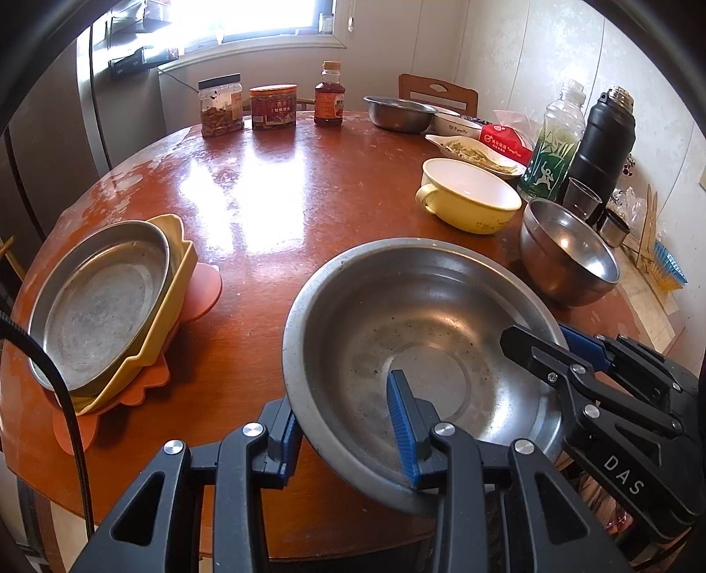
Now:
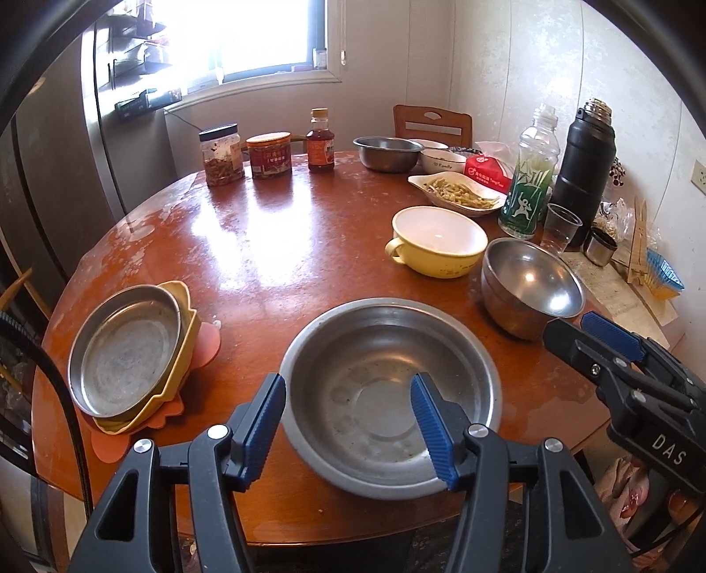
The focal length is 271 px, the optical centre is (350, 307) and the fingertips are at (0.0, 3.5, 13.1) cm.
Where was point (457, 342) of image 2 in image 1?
[509, 296]
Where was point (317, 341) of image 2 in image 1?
[338, 287]
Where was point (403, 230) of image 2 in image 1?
[436, 176]
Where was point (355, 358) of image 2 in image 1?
[382, 316]
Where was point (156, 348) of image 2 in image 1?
[136, 298]
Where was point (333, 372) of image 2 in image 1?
[355, 333]
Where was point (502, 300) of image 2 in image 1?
[548, 255]
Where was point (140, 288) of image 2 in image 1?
[122, 226]
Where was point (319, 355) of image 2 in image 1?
[338, 308]
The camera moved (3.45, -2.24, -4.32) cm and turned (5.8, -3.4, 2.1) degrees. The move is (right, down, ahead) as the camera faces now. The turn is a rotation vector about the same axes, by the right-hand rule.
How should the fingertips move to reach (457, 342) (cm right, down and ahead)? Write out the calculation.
Match in image 1: (509, 296)
Lens distortion: too large to triangulate
Estimated depth ≈ 19.3 cm
Right of the camera ≈ 8.1 cm
Down from the camera ≈ 2.6 cm
Offset = (right, down, depth) - fingertips = (8.1, 2.6, 19.3) - (0.0, 3.5, 13.1) = (8.1, -0.9, 6.2) cm
Between the fingers? no
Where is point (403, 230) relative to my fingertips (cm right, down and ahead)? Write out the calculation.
Match in image 1: (436, 176)
Lens distortion: too large to triangulate
Estimated depth ≈ 30.8 cm
Right of the camera ≈ 6.3 cm
Down from the camera ≈ -9.2 cm
Offset = (right, down, depth) - fingertips = (6.3, -9.2, 30.8) - (0.0, 3.5, 13.1) = (6.3, -12.7, 17.7) cm
Between the fingers? no
